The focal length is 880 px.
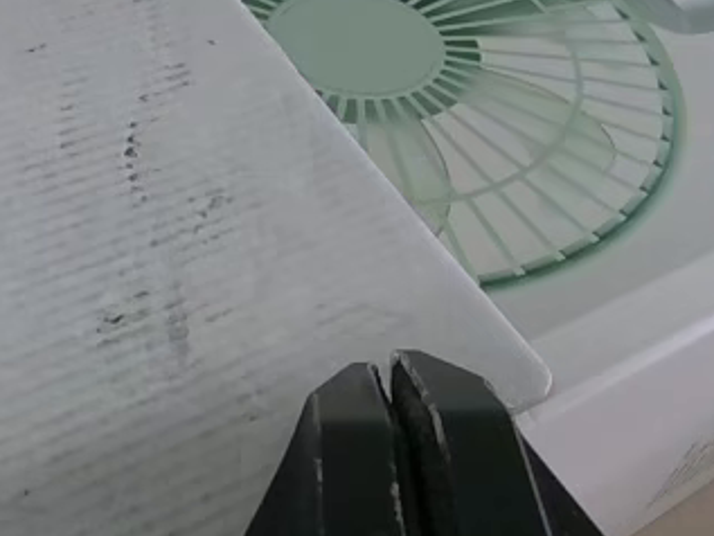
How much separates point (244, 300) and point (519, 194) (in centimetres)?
4.6

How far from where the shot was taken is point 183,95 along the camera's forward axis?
132 millimetres

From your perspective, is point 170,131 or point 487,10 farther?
point 487,10

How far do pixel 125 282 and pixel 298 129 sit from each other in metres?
0.04

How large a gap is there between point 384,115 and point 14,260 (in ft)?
0.20

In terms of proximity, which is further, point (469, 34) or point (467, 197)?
point (469, 34)

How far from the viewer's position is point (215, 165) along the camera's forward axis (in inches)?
4.82

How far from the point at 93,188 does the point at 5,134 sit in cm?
1.6

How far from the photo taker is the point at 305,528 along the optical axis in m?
0.07

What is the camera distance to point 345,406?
0.284ft

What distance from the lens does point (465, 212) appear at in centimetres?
12.6

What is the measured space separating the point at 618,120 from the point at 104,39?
0.08 metres

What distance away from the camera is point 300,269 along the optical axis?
4.39 inches

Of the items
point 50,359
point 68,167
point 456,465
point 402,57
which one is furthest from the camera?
point 402,57

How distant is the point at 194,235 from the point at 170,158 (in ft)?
0.05

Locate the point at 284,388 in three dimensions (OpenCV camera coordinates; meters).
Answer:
(-0.008, 0.014, 0.100)

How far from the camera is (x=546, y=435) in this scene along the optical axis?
10.9 centimetres

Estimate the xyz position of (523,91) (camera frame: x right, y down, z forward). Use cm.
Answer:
(2.7, -2.9, 14.7)

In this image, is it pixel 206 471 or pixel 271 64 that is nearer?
pixel 206 471

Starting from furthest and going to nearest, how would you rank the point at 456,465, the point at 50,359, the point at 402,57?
1. the point at 402,57
2. the point at 50,359
3. the point at 456,465

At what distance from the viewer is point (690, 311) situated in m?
0.12

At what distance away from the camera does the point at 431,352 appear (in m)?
0.10

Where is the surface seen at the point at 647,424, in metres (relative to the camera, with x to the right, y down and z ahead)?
(0.043, 0.023, 0.132)
